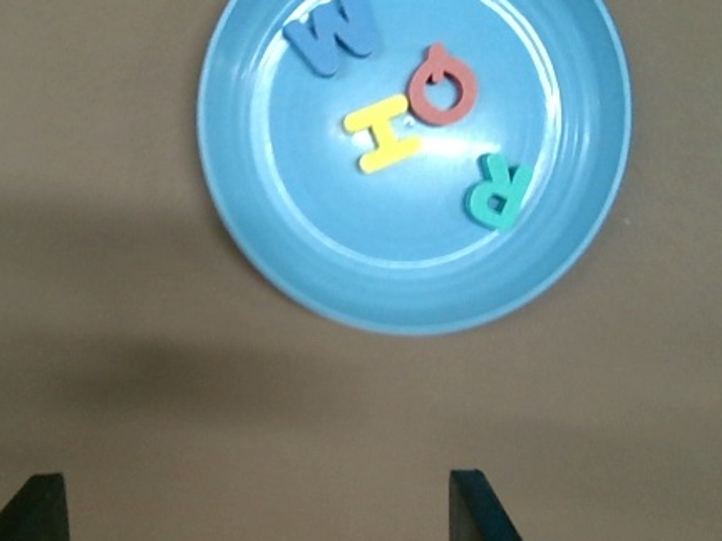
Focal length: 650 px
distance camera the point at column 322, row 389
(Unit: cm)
32.9
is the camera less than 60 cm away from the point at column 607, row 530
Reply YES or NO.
YES
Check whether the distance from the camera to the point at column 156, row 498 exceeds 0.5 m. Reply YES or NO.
NO
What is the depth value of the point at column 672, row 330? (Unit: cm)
34.9
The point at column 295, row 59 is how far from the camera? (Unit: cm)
30.3
